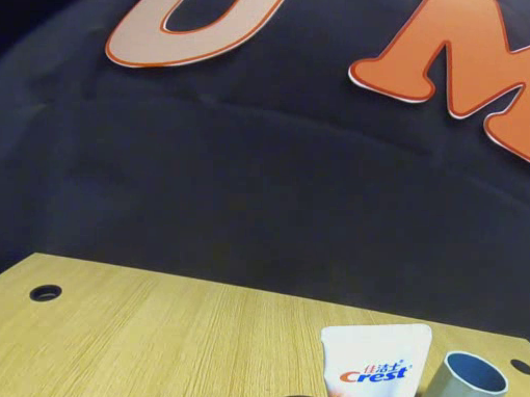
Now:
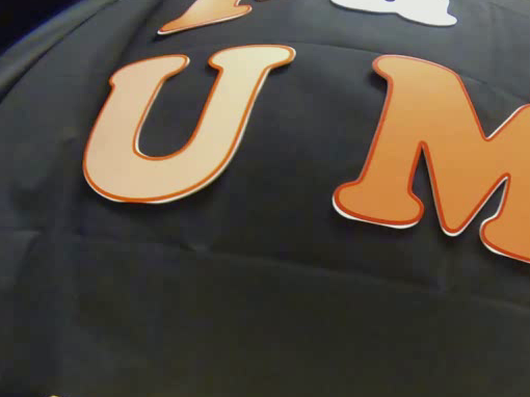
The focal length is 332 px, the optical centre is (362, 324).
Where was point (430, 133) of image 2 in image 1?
[456, 36]
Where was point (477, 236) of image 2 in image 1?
[481, 124]
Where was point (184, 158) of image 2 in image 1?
[210, 31]
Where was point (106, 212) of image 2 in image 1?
[121, 78]
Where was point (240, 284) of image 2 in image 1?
[243, 134]
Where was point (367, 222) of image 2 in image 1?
[377, 92]
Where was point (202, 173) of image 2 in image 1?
[226, 41]
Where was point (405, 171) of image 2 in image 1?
[424, 60]
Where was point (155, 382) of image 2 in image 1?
[142, 231]
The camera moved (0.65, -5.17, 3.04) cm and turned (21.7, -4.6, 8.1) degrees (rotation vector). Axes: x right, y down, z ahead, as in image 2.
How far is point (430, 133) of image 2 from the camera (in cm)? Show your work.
Match in image 1: (456, 36)
Lens distortion: too large to triangulate
Depth ≈ 39.5 cm
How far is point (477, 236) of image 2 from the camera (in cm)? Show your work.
Match in image 1: (481, 124)
Lens distortion: too large to triangulate
Depth ≈ 46.4 cm
